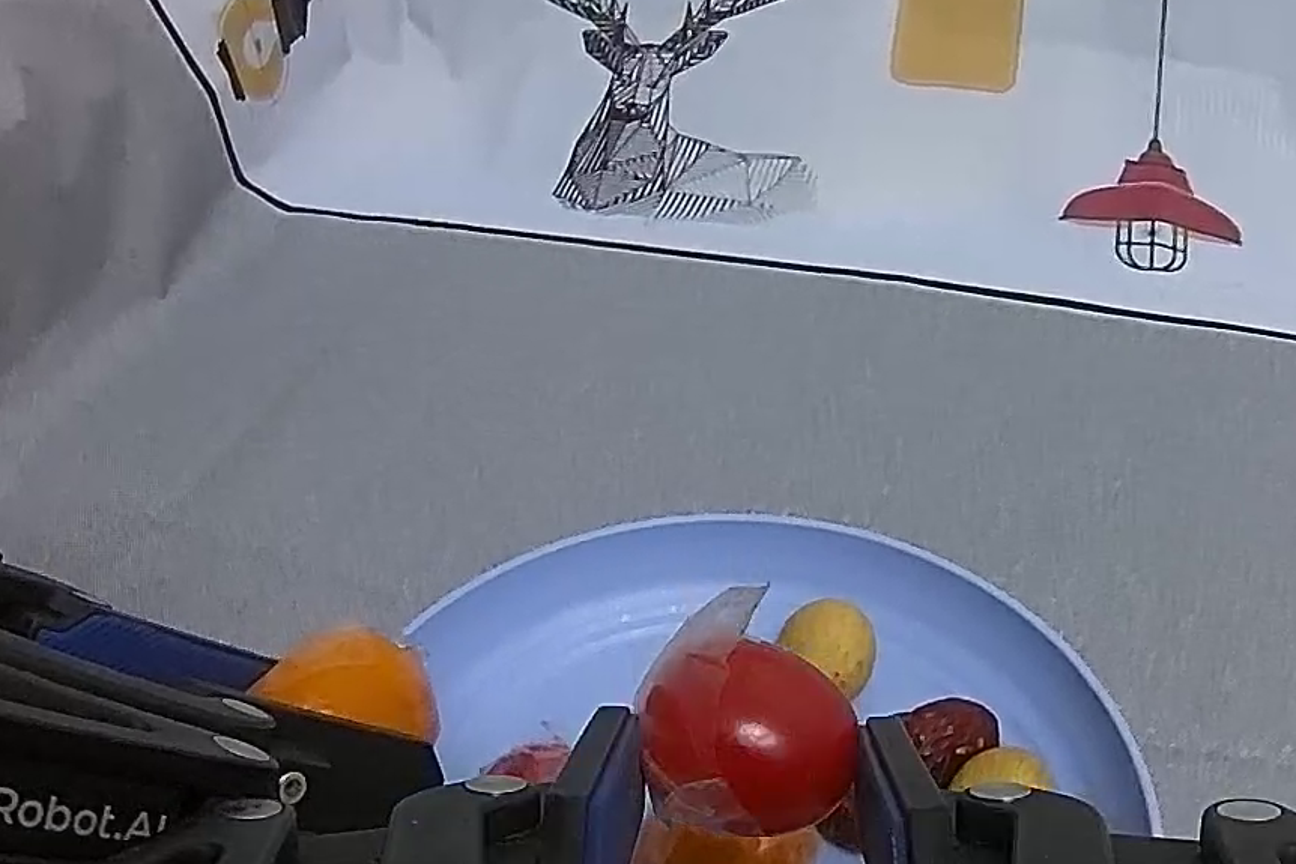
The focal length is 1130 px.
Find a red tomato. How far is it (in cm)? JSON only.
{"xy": [747, 741], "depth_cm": 13.8}
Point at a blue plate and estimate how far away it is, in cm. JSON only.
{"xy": [548, 639], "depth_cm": 30.1}
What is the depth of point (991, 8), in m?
0.497
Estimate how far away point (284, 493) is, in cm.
36.3
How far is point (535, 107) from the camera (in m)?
0.552
